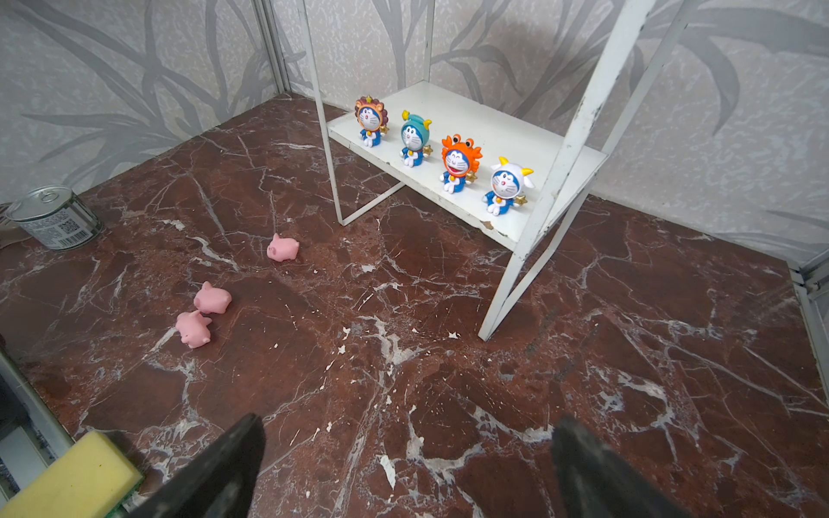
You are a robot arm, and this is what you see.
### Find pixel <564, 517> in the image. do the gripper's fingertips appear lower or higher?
Higher.

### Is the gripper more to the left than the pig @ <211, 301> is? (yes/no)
No.

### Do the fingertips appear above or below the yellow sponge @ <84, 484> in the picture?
Above.

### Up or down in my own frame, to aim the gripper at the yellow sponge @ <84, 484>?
Down.

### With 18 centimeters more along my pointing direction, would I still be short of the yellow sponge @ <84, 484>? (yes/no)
No.

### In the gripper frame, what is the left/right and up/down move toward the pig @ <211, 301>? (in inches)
9.7 inches left / 5.0 inches down.

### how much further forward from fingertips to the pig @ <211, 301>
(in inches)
10.2 inches.

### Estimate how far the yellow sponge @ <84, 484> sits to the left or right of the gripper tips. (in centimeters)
28.4 centimeters left.

